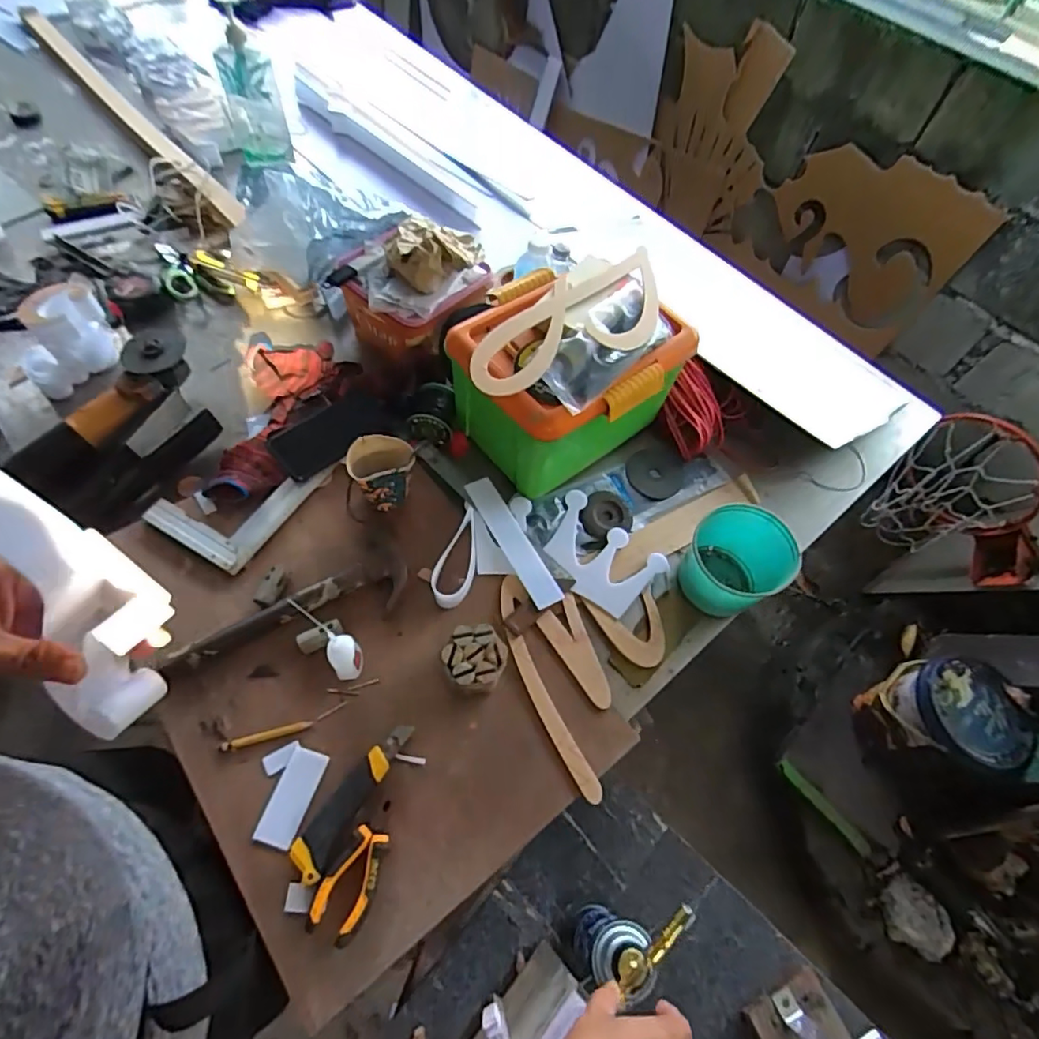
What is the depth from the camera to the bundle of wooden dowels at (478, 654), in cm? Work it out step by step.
Opposite edges: (478, 624), (478, 693)
Physical span parallel to the image plane ≈ 8.2 cm
Span in pixels = 693 − 624 = 69 px
Focal length ≈ 560 px
Distance = focal length × physical span / span in pixels = 560 × 8.2 / 69 = 66.6 cm
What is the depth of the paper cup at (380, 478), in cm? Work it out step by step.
Opposite edges: (379, 434), (379, 512)
Physical span parallel to the image plane ≈ 10.4 cm
Span in pixels = 512 − 434 = 78 px
Distance = focal length × physical span / span in pixels = 560 × 10.4 / 78 = 74.7 cm
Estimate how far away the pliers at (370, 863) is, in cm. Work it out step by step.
Opposite edges: (385, 832), (337, 945)
Physical span parallel to the image plane ≈ 12.0 cm
Span in pixels = √((385 − 337)² + (945 − 832)²) = 123 px
Distance = focal length × physical span / span in pixels = 560 × 12.0 / 123 = 54.6 cm
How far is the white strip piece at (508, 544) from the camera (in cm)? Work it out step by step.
Opposite edges: (473, 482), (552, 605)
Physical span parallel to the image plane ≈ 19.7 cm
Span in pixels = √((552 − 473)² + (605 − 482)²) = 146 px
Distance = focal length × physical span / span in pixels = 560 × 19.7 / 146 = 75.6 cm
